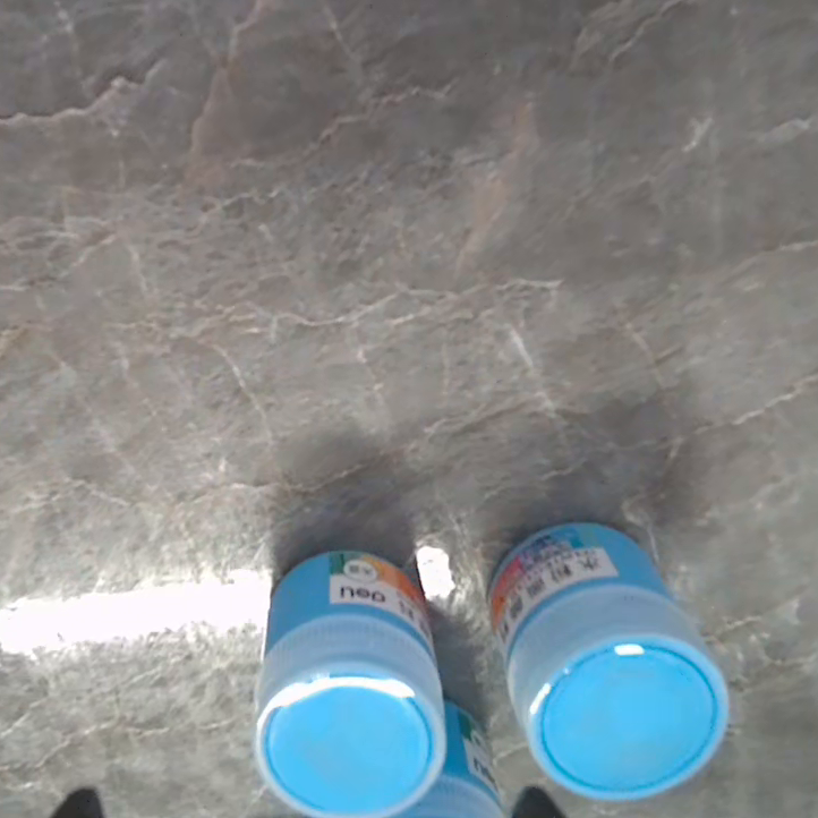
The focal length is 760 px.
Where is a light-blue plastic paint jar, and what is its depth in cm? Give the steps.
Pixel: (614, 681)
Opposite edges: (515, 707), (688, 615)
Size in the image = sqrt((688 - 515)**2 + (707 - 615)**2) = 196 px
Actual size ~ 3.2 cm
Distance from the camera = focal length * actual size / size in the image = 760 * 3.2 / 196 = 12.4 cm
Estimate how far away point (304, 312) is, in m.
0.141
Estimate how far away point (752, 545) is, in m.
0.153
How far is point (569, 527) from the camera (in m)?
0.150
